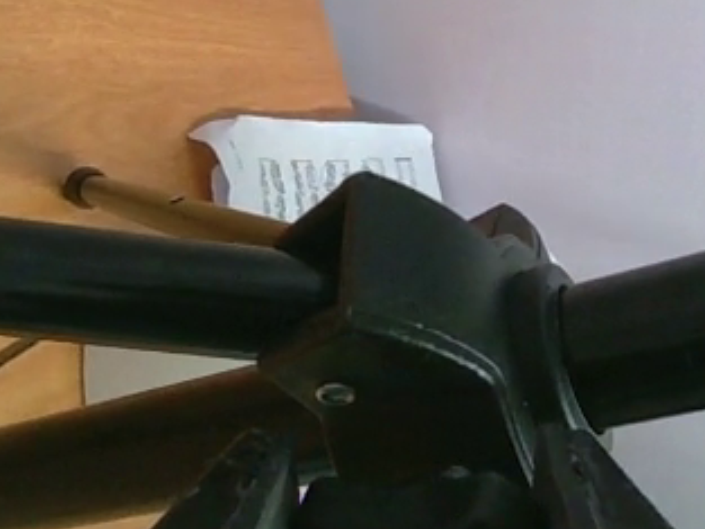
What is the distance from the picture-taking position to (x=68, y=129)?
16.47 inches

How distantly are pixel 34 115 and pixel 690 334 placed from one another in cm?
36.0

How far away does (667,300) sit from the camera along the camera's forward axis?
0.334 feet

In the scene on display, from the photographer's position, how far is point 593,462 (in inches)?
3.27

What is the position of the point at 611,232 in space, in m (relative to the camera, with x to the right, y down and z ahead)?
(0.209, -0.026, 0.702)

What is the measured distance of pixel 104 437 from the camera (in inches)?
5.30

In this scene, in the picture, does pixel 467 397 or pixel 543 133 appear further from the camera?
pixel 543 133

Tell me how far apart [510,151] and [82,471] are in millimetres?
621

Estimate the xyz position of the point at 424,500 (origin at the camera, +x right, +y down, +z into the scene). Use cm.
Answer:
(0.7, 2.3, 9.1)

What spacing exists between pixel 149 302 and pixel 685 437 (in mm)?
694

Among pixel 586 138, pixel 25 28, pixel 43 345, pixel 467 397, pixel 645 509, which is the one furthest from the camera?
pixel 586 138

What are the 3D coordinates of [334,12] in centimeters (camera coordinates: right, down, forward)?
(-1.6, -22.1, 75.5)

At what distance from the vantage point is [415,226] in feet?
0.327

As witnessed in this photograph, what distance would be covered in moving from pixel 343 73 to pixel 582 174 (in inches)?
8.82

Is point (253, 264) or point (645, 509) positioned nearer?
point (645, 509)

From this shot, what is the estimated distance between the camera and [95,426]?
13.6cm

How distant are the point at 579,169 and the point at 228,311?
2.107ft

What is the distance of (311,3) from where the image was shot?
694 millimetres

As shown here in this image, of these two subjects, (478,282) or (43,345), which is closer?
(478,282)

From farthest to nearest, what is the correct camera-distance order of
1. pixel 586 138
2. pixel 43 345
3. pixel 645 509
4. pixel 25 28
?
pixel 586 138 → pixel 25 28 → pixel 43 345 → pixel 645 509

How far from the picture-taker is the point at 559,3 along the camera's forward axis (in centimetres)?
68.0

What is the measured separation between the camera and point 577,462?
8.5cm
